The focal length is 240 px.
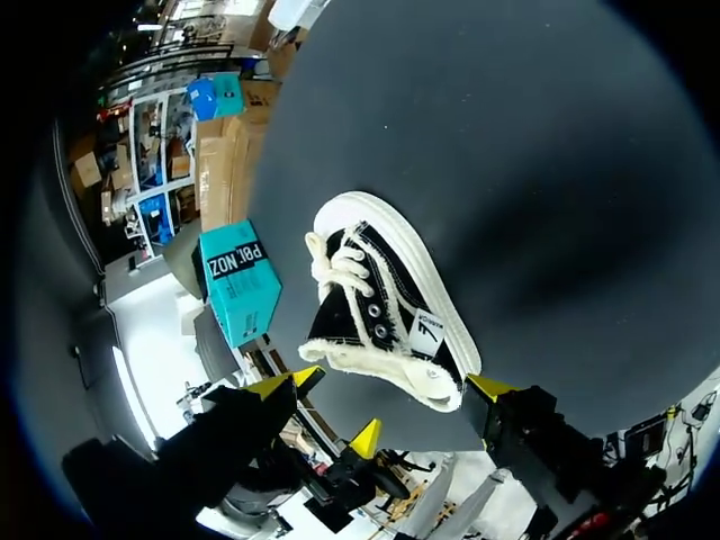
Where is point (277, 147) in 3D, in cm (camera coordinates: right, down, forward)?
(-18.1, -25.7, 35.4)

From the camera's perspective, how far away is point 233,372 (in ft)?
7.988

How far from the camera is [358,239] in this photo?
0.701 feet

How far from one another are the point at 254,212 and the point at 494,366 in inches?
22.91

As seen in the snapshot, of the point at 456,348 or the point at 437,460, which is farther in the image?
the point at 437,460

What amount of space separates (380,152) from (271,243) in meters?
0.363

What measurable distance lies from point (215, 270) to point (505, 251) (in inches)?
21.15

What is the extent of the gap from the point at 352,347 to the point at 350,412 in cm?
43.7

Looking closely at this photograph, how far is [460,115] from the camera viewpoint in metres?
0.151

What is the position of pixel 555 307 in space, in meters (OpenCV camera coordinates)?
(0.151, 0.017, 0.156)

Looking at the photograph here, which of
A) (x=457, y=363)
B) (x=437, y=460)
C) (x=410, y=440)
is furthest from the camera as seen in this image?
(x=437, y=460)

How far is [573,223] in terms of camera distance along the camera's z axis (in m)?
0.125

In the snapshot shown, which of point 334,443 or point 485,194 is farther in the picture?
point 334,443

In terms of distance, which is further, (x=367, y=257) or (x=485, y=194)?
(x=367, y=257)

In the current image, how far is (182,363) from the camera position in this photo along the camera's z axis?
2.301 metres

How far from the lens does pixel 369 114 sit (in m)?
0.209

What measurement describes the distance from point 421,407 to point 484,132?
35.8 centimetres

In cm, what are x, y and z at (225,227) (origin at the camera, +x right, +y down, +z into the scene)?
(-37.8, -15.0, 49.7)

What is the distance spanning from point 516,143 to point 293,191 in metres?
0.340

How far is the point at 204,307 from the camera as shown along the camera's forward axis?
2.664 meters

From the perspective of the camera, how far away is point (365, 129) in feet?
0.726

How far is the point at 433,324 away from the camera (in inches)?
7.96

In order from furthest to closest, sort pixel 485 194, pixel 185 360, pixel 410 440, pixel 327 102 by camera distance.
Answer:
pixel 185 360, pixel 410 440, pixel 327 102, pixel 485 194
